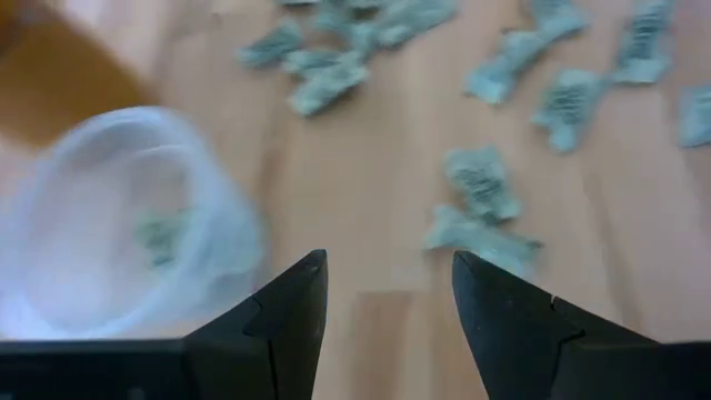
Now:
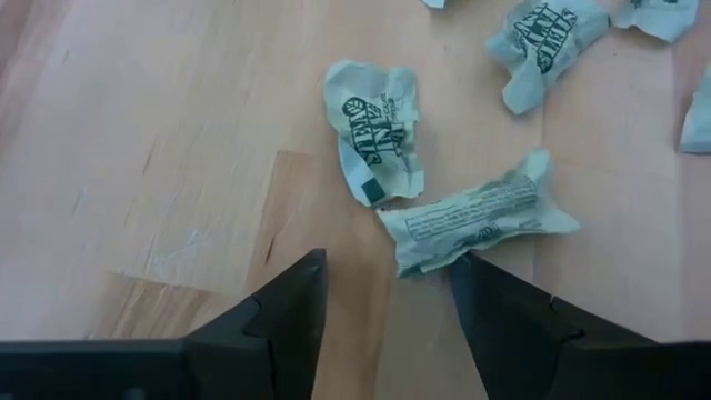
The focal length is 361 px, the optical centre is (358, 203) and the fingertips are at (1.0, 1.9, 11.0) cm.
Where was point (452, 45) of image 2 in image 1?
[509, 123]
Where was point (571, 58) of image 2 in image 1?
[588, 110]
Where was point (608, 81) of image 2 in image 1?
[618, 117]
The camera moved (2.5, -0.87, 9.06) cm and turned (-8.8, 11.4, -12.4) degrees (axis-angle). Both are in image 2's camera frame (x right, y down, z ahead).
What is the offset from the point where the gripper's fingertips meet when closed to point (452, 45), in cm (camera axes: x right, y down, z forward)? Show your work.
Match in image 1: (509, 123)
Lens distortion: small
Without the rotation = (509, 123) rotated by (8.8, -11.4, 12.4) degrees = (453, 96)
Parallax in y = 96 - 45 = 51 px
Pixels from centre = 96 - 203 = -107 px
Depth = (focal length * move down - pixels from centre * move ahead) / parallax = (361 * (-0.87) - (-107) * 9.06) / 51 = (-314.07 - (-969.42)) / 51 = 655.35 / 51 = 12.8 cm
Right of the camera = (x - centre x) * depth / focal length = (452 - 358) * 12.8 / 361 = 3.3 cm
Down from the camera = (y - centre y) * depth / focal length = (45 - 203) * 12.8 / 361 = -5.6 cm
Offset = (right, down, depth) - fingertips = (3.3, -5.6, 12.8) - (1.0, 1.9, 11.0) = (2.3, -7.5, 1.8) cm
Would closing now pinch that exact spot? no
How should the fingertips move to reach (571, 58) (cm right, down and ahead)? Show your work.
Match in image 1: (588, 110)
Lens distortion: small
Without the rotation = (588, 110) rotated by (8.8, -11.4, 12.4) degrees = (523, 103)
Parallax in x = 523 - 571 = -48 px
Pixels from centre = 523 - 358 = 165 px
Depth = (focal length * move right - pixels from centre * move ahead) / parallax = (361 * 2.5 - 165 * 9.06) / (-48) = (902.5 - 1494.9) / (-48) = -592.4 / (-48) = 12.3 cm
Right of the camera = (x - centre x) * depth / focal length = (571 - 358) * 12.3 / 361 = 7.3 cm
Down from the camera = (y - centre y) * depth / focal length = (58 - 203) * 12.3 / 361 = -4.9 cm
Offset = (right, down, depth) - fingertips = (7.3, -4.9, 12.3) - (1.0, 1.9, 11.0) = (6.3, -6.8, 1.3) cm
Would closing now pinch that exact spot? no
